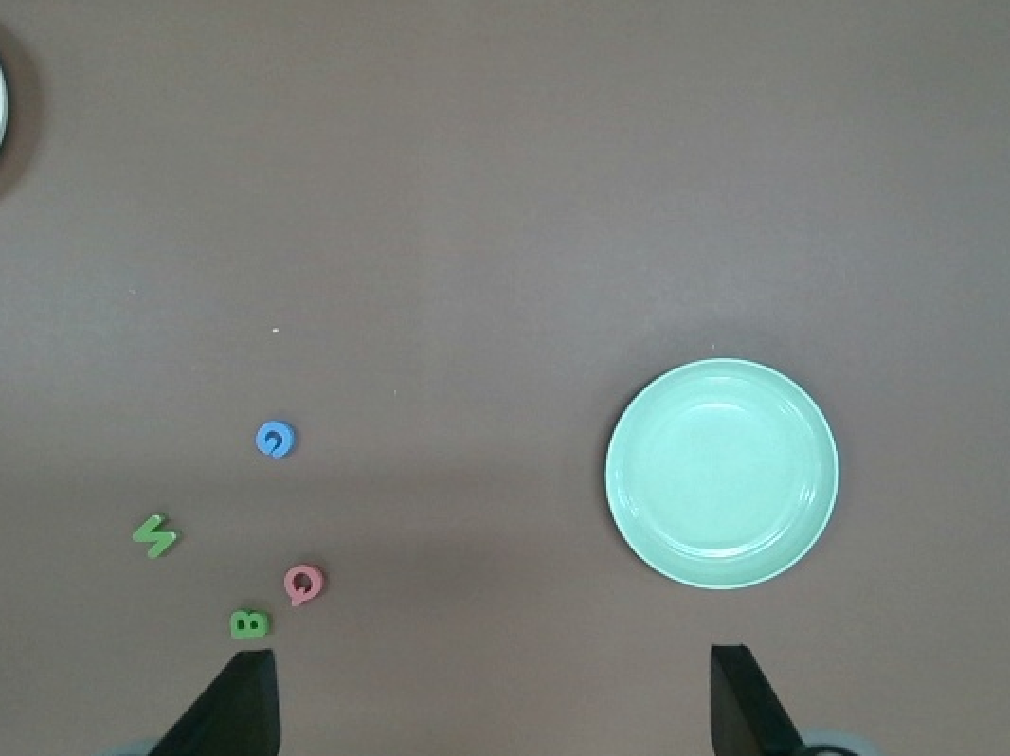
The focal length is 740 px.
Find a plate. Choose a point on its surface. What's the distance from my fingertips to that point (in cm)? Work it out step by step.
Where the fingertips would meet: at (494, 660), depth ≈ 16.4 cm
Plate: at (721, 461), depth ≈ 63.9 cm
Forward = object depth − fingertip depth = 63.9 − 16.4 = 47.5 cm
Right of the fingertips ≈ 16.6 cm
Down from the fingertips ≈ 0.0 cm
Distance = √(forward² + right² + down²) = √(47.5² + 16.6² + 0.0²) = 50.3 cm
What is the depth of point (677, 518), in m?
0.64
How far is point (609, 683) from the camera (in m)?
0.66
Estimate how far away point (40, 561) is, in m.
0.66
